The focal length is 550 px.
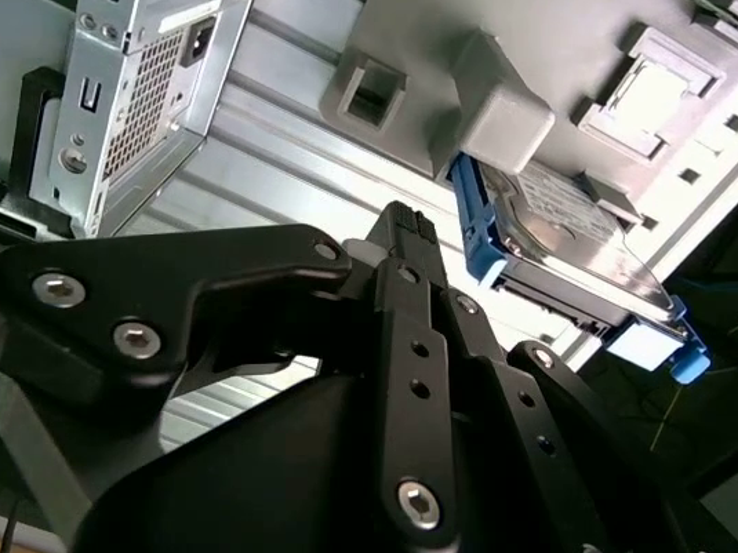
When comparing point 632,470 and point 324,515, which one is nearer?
point 324,515

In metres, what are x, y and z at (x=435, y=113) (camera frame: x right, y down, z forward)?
(0.042, -0.103, 0.343)

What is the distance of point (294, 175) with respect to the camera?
0.377 meters

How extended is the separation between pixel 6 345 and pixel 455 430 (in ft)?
0.221

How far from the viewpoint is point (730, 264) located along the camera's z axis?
4.205 ft

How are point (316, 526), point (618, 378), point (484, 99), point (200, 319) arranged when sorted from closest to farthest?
point (316, 526)
point (200, 319)
point (484, 99)
point (618, 378)

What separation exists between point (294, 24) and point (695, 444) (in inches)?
71.00

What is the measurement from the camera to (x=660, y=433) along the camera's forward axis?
1611 mm

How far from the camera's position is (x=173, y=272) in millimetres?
87

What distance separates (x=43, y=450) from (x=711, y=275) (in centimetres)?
134.6

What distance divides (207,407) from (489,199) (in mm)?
360

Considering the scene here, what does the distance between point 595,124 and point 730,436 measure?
1.699 m

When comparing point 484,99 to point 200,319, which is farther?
point 484,99

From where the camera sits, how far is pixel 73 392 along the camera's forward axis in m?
0.069

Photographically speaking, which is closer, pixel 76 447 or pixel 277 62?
pixel 76 447

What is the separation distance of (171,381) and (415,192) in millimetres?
321

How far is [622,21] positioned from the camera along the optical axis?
0.305 metres

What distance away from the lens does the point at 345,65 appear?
13.06 inches

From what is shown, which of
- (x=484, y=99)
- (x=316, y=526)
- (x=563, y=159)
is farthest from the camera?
(x=563, y=159)

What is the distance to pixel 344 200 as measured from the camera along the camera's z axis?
385mm

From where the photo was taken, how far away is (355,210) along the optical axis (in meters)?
0.389

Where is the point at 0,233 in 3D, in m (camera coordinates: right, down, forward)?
(-0.147, -0.017, 0.217)

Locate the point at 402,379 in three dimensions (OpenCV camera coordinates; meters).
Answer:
(0.005, 0.016, 0.085)
